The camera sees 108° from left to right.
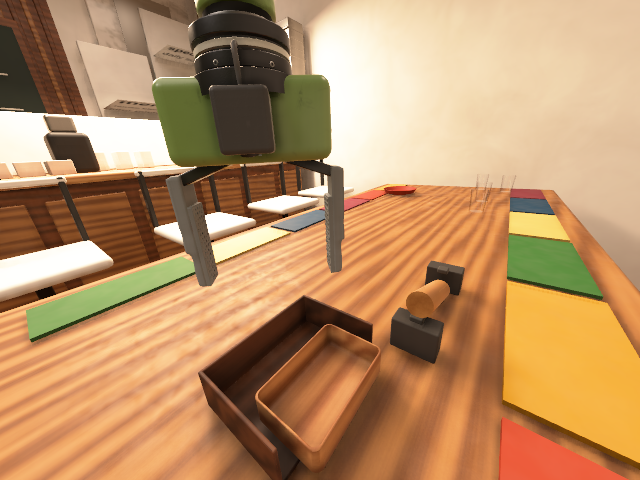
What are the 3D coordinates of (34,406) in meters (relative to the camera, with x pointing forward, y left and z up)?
(0.316, 0.392, -0.228)

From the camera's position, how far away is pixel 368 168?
7.855ft

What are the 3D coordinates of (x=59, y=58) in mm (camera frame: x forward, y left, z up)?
(2342, 2647, 1844)

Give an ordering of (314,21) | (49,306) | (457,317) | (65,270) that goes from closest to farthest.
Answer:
1. (457,317)
2. (49,306)
3. (65,270)
4. (314,21)

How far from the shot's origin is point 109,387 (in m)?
0.337

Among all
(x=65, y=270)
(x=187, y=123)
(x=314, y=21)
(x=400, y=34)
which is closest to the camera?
(x=187, y=123)

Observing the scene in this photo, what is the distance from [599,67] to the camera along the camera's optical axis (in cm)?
134.3

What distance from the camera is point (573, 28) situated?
135.6cm

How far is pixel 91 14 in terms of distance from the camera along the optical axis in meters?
2.446

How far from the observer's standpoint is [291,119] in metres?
0.152

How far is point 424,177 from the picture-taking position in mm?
2096

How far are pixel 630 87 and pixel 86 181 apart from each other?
314.3 cm

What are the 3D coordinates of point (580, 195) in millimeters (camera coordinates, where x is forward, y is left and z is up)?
(1545, -1747, 298)

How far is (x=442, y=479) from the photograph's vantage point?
22.6 cm

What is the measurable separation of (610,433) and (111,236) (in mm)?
2096

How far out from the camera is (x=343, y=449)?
25.3cm

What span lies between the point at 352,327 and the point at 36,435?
1.380ft

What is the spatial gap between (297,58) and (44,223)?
7.913ft

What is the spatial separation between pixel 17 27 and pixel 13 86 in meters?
0.525

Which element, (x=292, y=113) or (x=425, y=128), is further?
(x=425, y=128)

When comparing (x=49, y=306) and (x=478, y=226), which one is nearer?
(x=49, y=306)

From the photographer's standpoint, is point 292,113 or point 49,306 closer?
point 292,113

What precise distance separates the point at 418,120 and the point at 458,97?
311 millimetres
